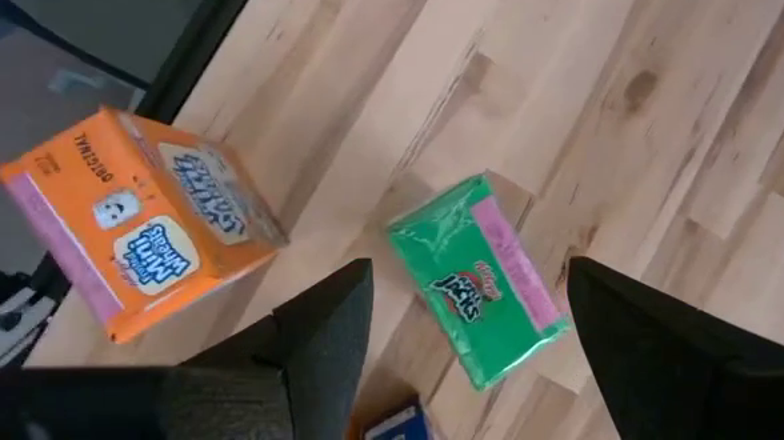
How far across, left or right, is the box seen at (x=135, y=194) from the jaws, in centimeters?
Roughly 11.2 centimeters left.
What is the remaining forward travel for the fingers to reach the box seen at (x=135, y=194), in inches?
1.6 inches from the fingertips.
